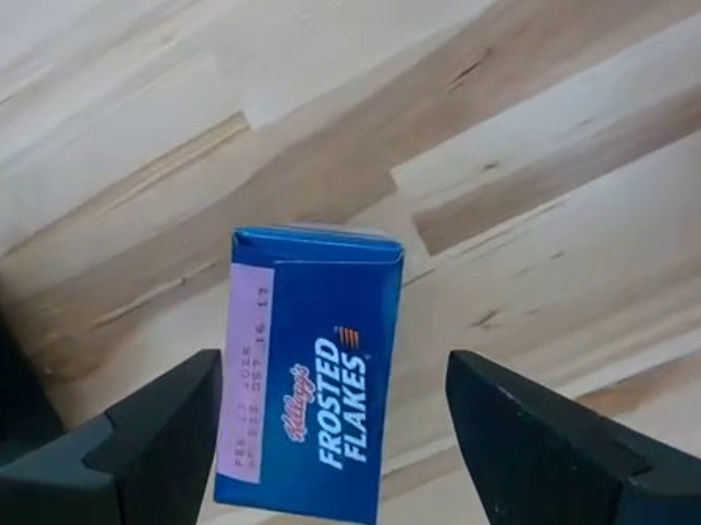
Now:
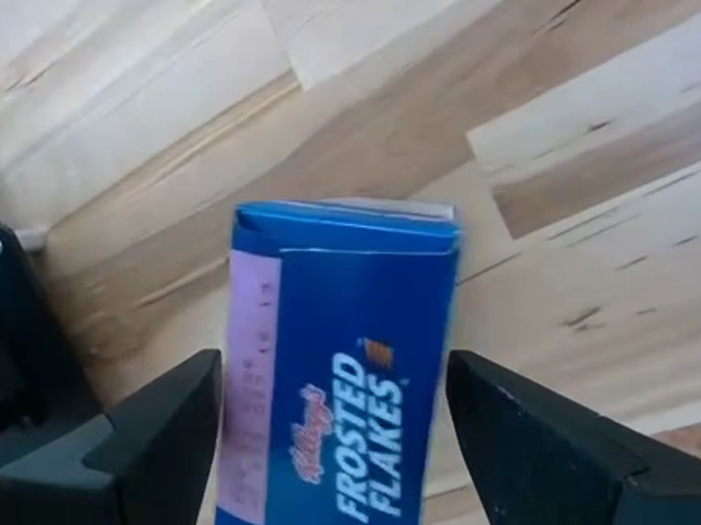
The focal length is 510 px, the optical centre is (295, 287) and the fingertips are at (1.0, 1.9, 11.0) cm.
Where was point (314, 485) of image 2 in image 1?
[300, 443]
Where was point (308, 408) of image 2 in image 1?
[296, 382]
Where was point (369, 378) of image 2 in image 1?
[342, 355]
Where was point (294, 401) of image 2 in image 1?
[285, 378]
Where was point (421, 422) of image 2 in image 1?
[380, 387]
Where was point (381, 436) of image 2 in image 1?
[352, 399]
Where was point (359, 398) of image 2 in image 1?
[335, 372]
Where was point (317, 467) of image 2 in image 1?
[302, 428]
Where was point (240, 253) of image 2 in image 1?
[240, 265]
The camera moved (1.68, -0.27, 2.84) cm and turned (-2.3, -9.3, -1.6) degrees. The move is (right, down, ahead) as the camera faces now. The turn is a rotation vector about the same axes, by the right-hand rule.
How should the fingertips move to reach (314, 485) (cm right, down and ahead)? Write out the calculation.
Match in image 1: (300, 443)
Lens distortion: small
Without the rotation = (300, 443) rotated by (2.3, 9.3, 1.6) degrees = (379, 424)
Parallax in x = 379 - 314 = 65 px
Pixels from centre = 379 - 295 = 84 px
Depth = (focal length * move right - pixels from centre * move ahead) / parallax = (510 * 1.68 - 84 * 2.84) / 65 = (856.8 - 238.56) / 65 = 618.24 / 65 = 9.5 cm
Right of the camera = (x - centre x) * depth / focal length = (314 - 295) * 9.5 / 510 = 0.4 cm
Down from the camera = (y - centre y) * depth / focal length = (485 - 287) * 9.5 / 510 = 3.7 cm
From the fingertips = (right, down, depth) - fingertips = (0.4, 3.7, 9.5) - (1.0, 1.9, 11.0) = (-0.6, 1.8, -1.5) cm
Would closing now pinch that exact spot? maybe
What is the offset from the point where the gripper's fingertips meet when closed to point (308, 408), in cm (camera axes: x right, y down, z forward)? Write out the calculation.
Match in image 1: (296, 382)
Lens distortion: small
Without the rotation = (296, 382) rotated by (2.3, 9.3, 1.6) degrees = (377, 363)
Parallax in x = 377 - 308 = 69 px
Pixels from centre = 377 - 295 = 82 px
Depth = (focal length * move right - pixels from centre * move ahead) / parallax = (510 * 1.68 - 82 * 2.84) / 69 = (856.8 - 232.88) / 69 = 623.92 / 69 = 9.0 cm
Right of the camera = (x - centre x) * depth / focal length = (308 - 295) * 9.0 / 510 = 0.2 cm
Down from the camera = (y - centre y) * depth / focal length = (408 - 287) * 9.0 / 510 = 2.1 cm
From the fingertips = (right, down, depth) - fingertips = (0.2, 2.1, 9.0) - (1.0, 1.9, 11.0) = (-0.8, 0.2, -2.0) cm
Would closing now pinch that exact spot? yes
